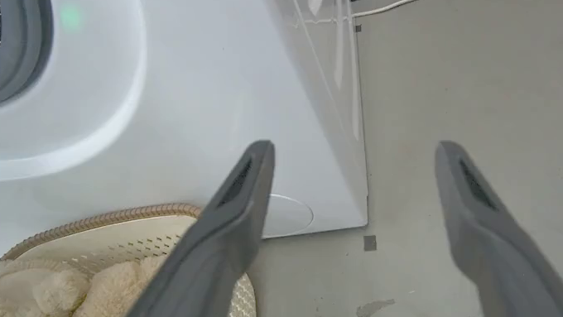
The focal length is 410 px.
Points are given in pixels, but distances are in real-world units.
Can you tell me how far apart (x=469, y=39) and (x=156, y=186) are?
55.3 cm

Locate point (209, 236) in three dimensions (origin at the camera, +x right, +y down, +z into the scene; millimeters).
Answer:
(-14, 15, 83)

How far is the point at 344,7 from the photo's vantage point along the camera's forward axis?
66.7 centimetres

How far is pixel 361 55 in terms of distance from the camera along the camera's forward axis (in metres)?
0.73

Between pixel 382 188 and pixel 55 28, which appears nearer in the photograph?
pixel 55 28

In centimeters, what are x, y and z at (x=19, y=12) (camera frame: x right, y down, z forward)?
(-18.3, -10.4, 30.3)

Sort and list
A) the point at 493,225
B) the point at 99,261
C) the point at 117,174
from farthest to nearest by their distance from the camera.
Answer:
the point at 99,261 > the point at 117,174 > the point at 493,225

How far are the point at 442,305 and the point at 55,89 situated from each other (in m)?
0.44

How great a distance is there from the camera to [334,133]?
0.39m

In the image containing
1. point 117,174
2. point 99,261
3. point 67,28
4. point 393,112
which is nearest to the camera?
point 67,28

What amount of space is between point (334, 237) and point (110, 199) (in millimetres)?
270

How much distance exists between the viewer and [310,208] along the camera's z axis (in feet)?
1.53

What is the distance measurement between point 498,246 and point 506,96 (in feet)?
1.92

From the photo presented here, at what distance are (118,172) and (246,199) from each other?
36.9cm

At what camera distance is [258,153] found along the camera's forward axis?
0.10 metres

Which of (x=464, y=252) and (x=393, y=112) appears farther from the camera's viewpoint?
(x=393, y=112)

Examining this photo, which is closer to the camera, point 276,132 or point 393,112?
point 276,132

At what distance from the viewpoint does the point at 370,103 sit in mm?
659

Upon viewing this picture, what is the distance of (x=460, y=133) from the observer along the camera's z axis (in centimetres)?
55.9

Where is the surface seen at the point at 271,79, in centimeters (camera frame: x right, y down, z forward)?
(-0.8, -6.0, 30.8)

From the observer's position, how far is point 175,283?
7.4 cm

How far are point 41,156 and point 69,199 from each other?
0.06m

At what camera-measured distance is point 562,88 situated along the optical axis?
1.765 ft
